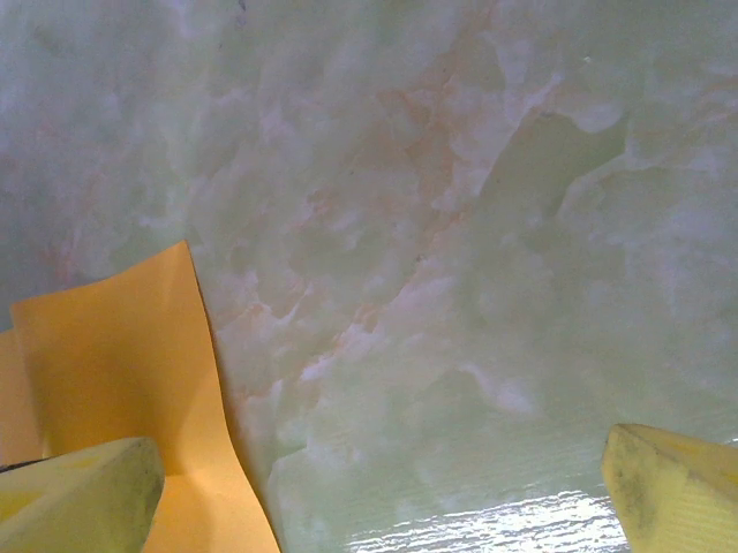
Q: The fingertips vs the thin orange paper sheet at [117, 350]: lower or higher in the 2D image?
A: Lower
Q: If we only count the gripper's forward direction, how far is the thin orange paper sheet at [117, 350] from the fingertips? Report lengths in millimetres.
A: About 116 mm
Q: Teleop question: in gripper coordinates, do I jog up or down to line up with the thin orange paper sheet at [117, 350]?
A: Down
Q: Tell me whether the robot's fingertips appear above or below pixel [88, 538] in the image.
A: Above
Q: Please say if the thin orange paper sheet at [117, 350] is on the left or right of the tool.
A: Left
